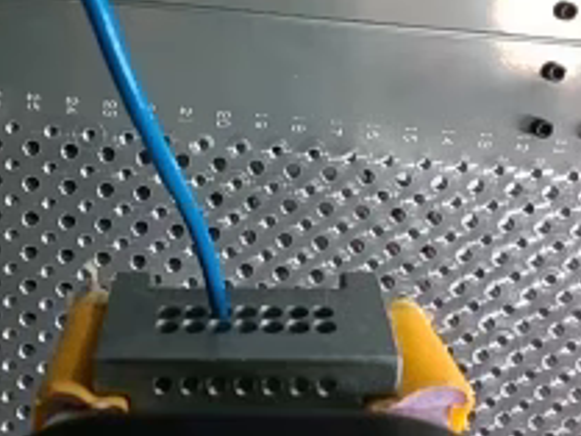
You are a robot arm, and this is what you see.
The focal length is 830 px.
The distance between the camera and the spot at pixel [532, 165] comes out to 46 centimeters.
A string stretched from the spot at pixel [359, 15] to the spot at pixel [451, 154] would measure 9 centimeters.
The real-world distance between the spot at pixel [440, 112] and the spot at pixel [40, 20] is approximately 21 centimeters.
